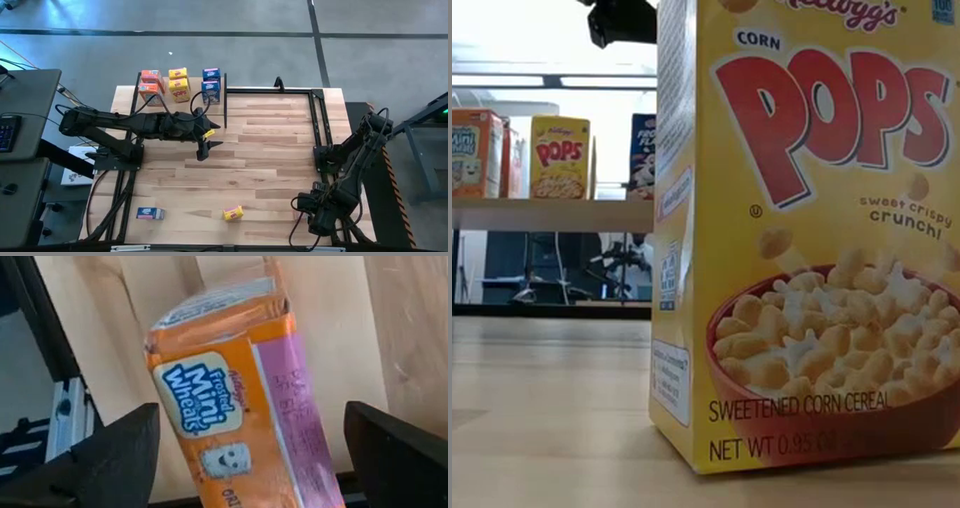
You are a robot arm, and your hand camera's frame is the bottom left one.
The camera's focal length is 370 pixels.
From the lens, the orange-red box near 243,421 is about 0.10 metres away.
